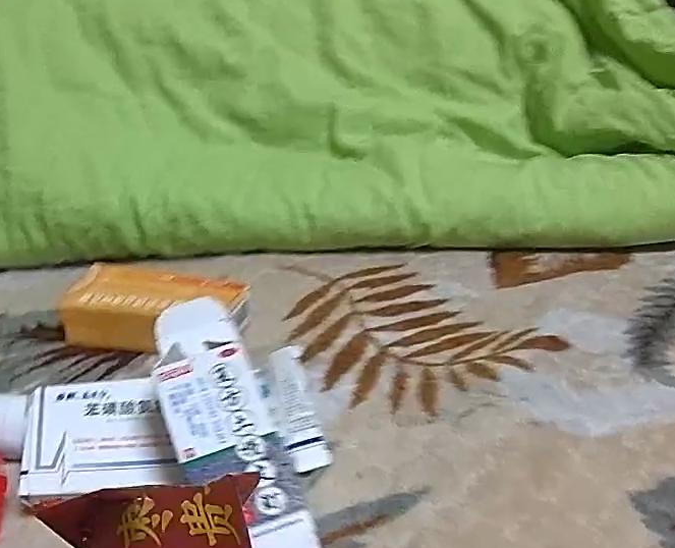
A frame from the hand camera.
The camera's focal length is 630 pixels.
Measured from the camera, the farther of the surface at column 122, row 109 and the surface at column 670, row 330 is the surface at column 122, row 109.
The distance between the lens and the surface at column 262, row 435 is 20 centimetres.
The estimated depth of the surface at column 459, row 140 from the camera is 50 centimetres.
Depth-wise, of the surface at column 156, row 211 and the surface at column 153, row 36, the nearer is the surface at column 156, row 211.
Measured in 3D, the distance from the surface at column 515, row 71 to the surface at column 459, row 140 is 10 centimetres.
